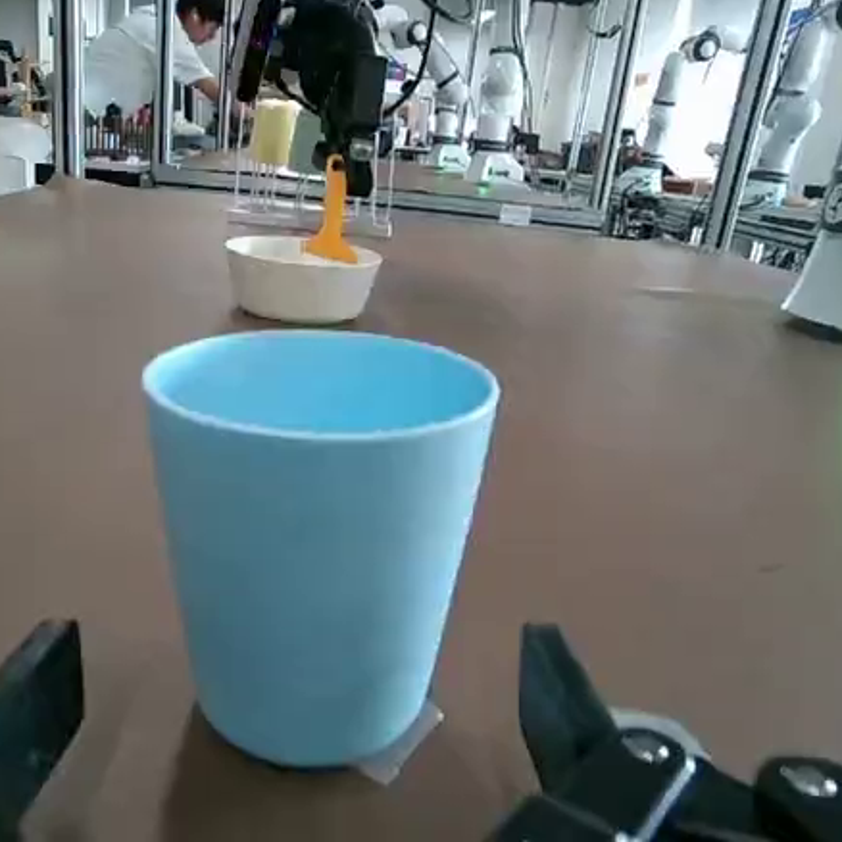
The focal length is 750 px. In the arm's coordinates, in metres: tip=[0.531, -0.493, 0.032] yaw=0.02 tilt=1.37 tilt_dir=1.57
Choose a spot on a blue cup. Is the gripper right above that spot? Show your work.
Blue cup: at (318, 543)
Going straight down, the gripper lands at: (295, 759)
Error right in the picture ~ 0.001 m
Error up in the picture ~ -0.013 m, after correcting for the viewing angle (in raw pixels, the point is above the landing spot)
Picture right, in the arm's axes = (cos(yaw), sin(yaw)) = (cos(0.02), sin(0.02)) = (1.000, 0.020)
Picture up, in the arm's axes = (-sin(yaw), cos(yaw)) = (-0.020, 1.000)
Move = error right * picture right + error up * picture up = 0.001 * (1.000, 0.020) + (-0.013) * (-0.020, 1.000) = (0.001, -0.013) m
Target = tip + move = (0.531, -0.493) + (0.001, -0.013) = (0.532, -0.506) m
Length of the move = sqrt(0.001**2 + (-0.013)**2) = 0.013 m
Lined up (within 0.02 m)? 0.013 < 0.02, so yes
